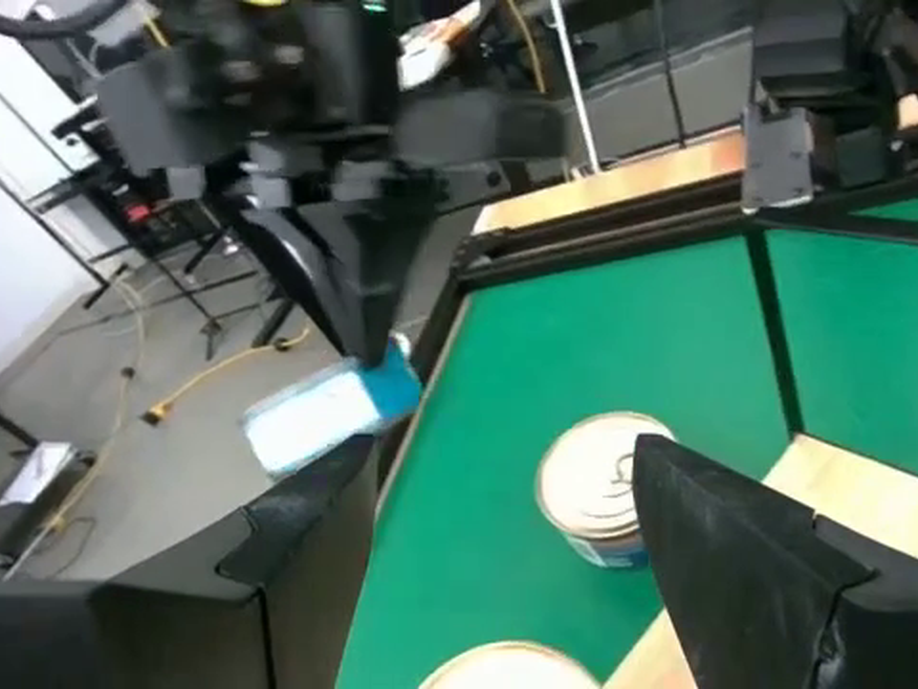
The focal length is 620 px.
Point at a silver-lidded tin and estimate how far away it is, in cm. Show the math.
Pixel: (584, 481)
Edge pixels: (583, 558), (613, 412)
Size in pixels = √((613 - 583)² + (558 - 412)²) = 149 px
True size ≈ 8.6 cm
Depth = focal length · true size / size in pixels = 620 · 8.6 / 149 = 35.8 cm
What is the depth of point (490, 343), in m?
0.564
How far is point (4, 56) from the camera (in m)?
2.896
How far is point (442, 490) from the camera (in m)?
0.457
